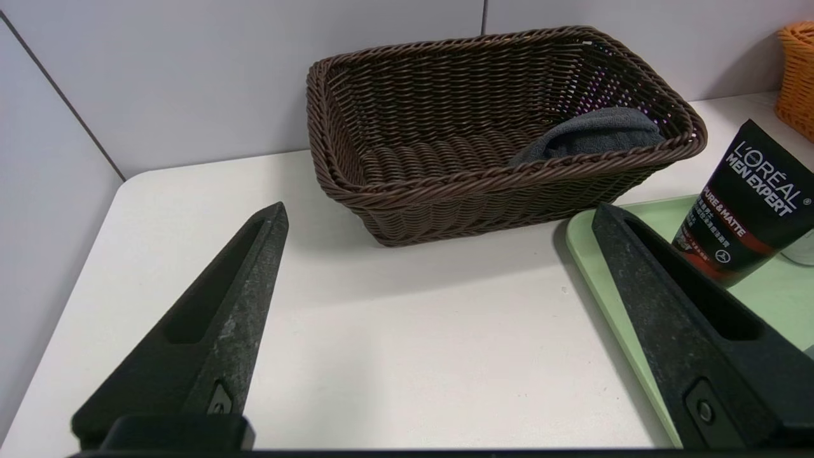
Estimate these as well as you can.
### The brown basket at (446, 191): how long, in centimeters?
29.8 centimeters

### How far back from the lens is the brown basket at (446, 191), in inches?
10.7 inches

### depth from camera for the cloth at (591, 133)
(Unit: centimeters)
32.8 centimeters

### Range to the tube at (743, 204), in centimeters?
25.8 centimeters

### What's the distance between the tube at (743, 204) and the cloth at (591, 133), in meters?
0.113 meters

